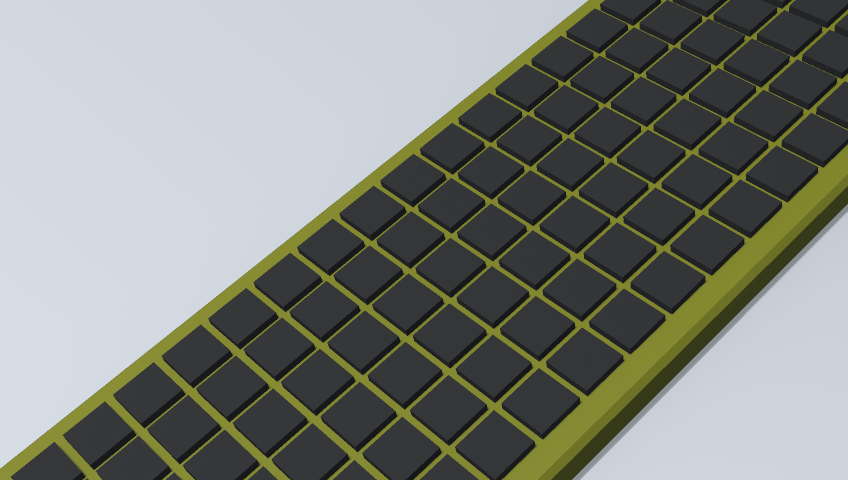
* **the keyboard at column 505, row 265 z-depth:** 39 cm
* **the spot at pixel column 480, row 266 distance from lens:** 39 cm
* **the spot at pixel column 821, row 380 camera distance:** 36 cm
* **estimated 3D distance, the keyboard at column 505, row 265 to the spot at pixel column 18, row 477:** 16 cm
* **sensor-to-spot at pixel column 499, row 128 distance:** 43 cm
